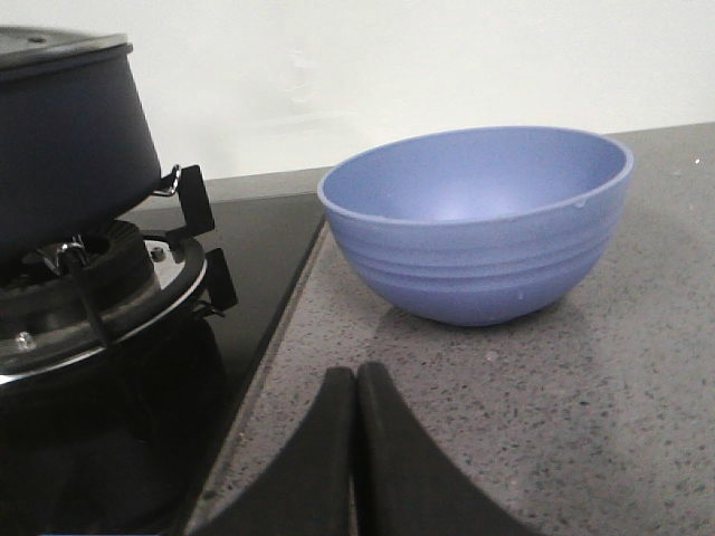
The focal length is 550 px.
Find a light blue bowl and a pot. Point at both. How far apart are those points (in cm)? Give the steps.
Light blue bowl: pixel (473, 226), depth ~ 20.7 cm
Pot: pixel (78, 155), depth ~ 28.0 cm
Gap across the image ~ 19.0 cm
Depth gap = 28.0 - 20.7 = 7.3 cm
Total distance = sqrt(gap across the image**2 + depth gap**2) = sqrt(19.0**2 + 7.3**2) = 20.4 cm
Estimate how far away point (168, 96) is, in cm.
57.4
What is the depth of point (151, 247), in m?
0.40
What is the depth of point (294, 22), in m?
0.54
